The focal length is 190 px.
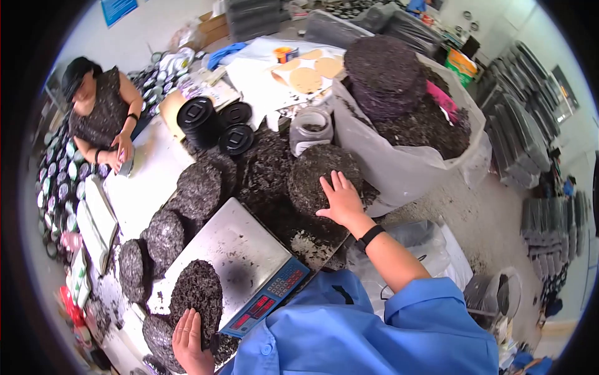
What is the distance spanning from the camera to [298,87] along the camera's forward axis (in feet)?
2.20

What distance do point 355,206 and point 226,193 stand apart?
43.9cm

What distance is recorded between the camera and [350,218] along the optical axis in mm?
448

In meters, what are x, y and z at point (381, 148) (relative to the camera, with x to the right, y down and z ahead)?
(0.185, -0.127, 0.517)

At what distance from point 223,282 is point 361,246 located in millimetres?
364

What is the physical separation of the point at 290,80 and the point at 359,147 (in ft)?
1.28

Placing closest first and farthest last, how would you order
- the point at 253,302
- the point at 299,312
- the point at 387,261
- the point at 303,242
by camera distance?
the point at 299,312, the point at 387,261, the point at 253,302, the point at 303,242

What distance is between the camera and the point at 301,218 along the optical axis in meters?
0.67

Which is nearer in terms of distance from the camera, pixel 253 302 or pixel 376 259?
pixel 376 259

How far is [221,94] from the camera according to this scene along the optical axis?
757mm

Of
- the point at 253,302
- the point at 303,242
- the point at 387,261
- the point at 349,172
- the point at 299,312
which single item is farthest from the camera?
the point at 303,242

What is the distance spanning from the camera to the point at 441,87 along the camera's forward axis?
2.028 ft

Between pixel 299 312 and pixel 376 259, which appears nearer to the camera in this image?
pixel 299 312

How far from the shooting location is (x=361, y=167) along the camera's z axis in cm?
68.7

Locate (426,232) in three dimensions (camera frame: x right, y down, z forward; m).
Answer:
(0.760, 0.271, 1.150)

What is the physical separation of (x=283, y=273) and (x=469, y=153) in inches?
27.53

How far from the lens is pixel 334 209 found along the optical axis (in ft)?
1.58

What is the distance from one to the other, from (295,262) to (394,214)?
115.3 cm

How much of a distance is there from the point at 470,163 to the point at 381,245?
1.83 meters

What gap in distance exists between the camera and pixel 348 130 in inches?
22.62

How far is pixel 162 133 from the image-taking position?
0.69 metres

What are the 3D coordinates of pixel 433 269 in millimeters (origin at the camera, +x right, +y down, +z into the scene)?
(714, 465, 953)

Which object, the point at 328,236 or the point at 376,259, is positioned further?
the point at 328,236
